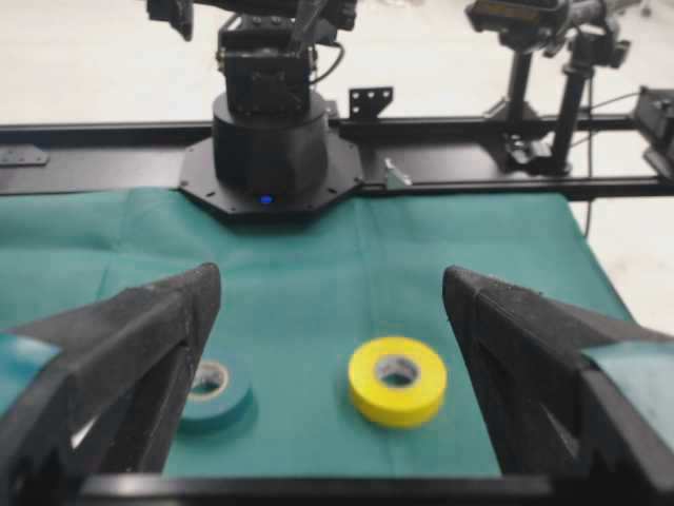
Tell me: pixel <162, 413> or pixel <595, 342>, which is nearer the camera?

Pixel <595, 342>.

does pixel <317, 431> sit closer to the lens than pixel <383, 146> does

Yep.

What's the depth to pixel <201, 462>? A rough figure will do.

Around 19 in.

